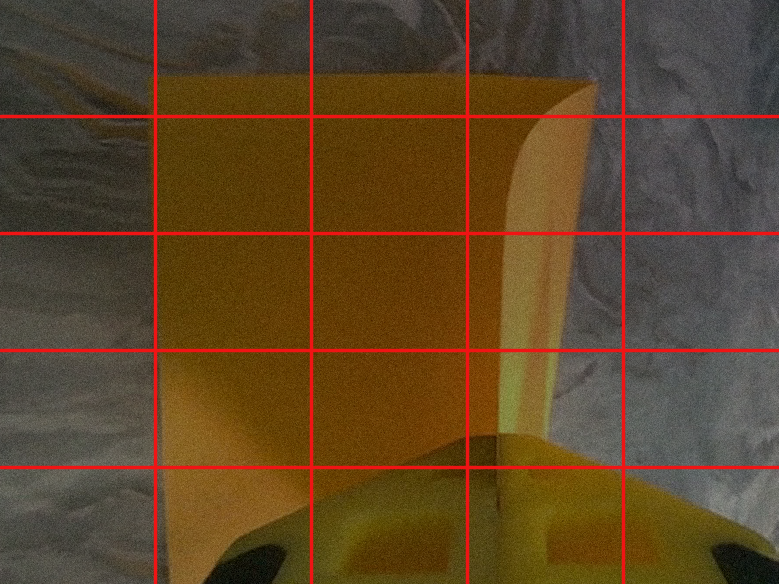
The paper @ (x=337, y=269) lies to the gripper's left.
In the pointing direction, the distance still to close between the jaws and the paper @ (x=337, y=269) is 2 centimeters.
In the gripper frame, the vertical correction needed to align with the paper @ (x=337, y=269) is 2 centimeters up.
